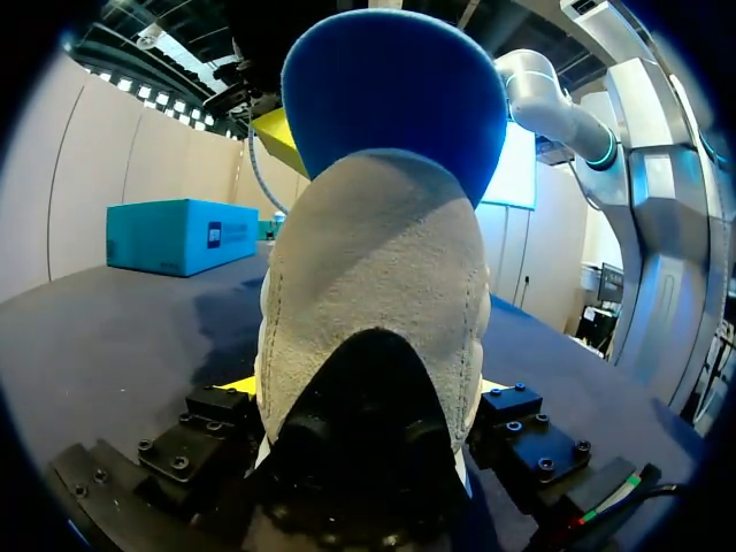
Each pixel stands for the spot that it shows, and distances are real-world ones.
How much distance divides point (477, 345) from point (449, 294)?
22mm

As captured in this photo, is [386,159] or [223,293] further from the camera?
[223,293]

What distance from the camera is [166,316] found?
19.9 centimetres

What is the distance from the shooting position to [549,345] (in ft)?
0.822

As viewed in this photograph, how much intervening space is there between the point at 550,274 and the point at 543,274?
0.096 meters

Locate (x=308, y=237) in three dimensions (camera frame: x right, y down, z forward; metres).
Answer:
(-0.017, -0.013, 0.069)

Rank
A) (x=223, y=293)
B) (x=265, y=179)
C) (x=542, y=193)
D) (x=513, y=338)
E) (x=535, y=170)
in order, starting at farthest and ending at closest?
(x=265, y=179) > (x=542, y=193) > (x=535, y=170) > (x=223, y=293) > (x=513, y=338)

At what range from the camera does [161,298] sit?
0.792 ft

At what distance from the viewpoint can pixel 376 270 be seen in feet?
0.218

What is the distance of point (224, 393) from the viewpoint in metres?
0.074

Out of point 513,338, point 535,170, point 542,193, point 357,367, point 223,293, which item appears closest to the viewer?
point 357,367

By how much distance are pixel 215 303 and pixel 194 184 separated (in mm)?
2523

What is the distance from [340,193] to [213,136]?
2.995 metres

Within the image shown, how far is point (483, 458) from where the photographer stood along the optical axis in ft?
0.215

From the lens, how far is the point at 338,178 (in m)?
0.069

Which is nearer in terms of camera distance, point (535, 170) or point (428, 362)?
point (428, 362)

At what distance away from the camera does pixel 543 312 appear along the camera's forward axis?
209.4 centimetres

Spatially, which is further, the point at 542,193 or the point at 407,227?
the point at 542,193

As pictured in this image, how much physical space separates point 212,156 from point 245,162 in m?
0.442

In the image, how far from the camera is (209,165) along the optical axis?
2.038m

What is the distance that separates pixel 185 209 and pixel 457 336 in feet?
1.454

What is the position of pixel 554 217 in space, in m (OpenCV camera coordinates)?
(1.951, -0.657, 1.896)

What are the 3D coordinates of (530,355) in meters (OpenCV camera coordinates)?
(0.188, 0.085, 0.223)
